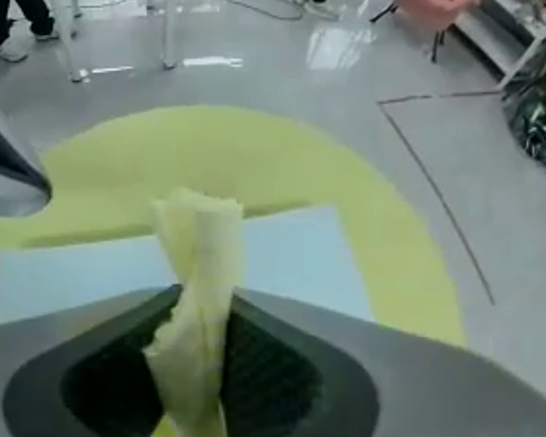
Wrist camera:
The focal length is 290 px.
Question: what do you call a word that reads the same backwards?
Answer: A palindrome

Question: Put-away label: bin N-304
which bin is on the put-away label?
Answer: The put-away label says bin N-304.

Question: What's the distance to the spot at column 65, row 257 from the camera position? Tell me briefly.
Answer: Estimated at 22 centimetres.

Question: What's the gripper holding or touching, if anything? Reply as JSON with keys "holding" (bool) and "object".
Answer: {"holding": true, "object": "crumpled pale yellow paper or cloth"}

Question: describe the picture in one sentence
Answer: A gripper pinches a crumpled pale yellow piece of material above a round yellow-green surface with a light blue sheet on it, with a shiny grey floor and some furniture legs behind.

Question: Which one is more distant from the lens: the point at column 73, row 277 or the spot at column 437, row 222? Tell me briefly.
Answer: The spot at column 437, row 222, by depth.

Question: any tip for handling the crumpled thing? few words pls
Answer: Grip gently, it could tear.

